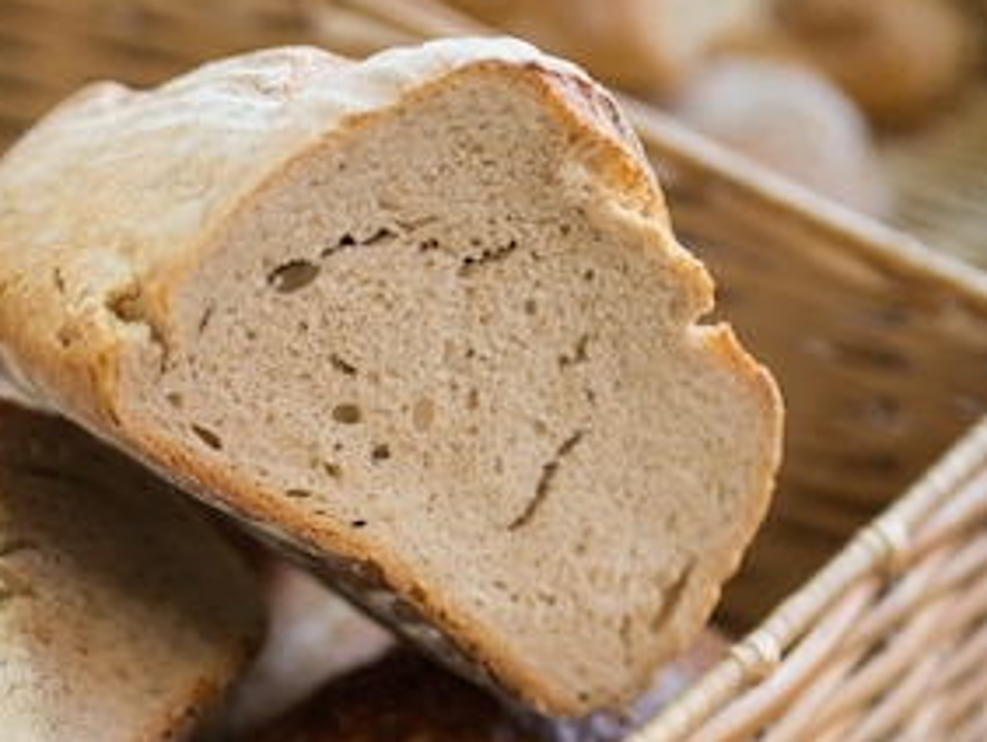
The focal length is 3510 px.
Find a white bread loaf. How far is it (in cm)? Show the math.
Location: (397, 341)
Edge pixels: (19, 145), (754, 530)
Apparent size = √((754 − 19)² + (530 − 145)²) = 830 px
Actual size ≈ 15.1 cm
Depth = focal length × actual size / apparent size = 3510 × 15.1 / 830 = 63.9 cm
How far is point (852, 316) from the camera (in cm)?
77.6
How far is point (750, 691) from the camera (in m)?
0.637
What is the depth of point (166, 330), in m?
0.615
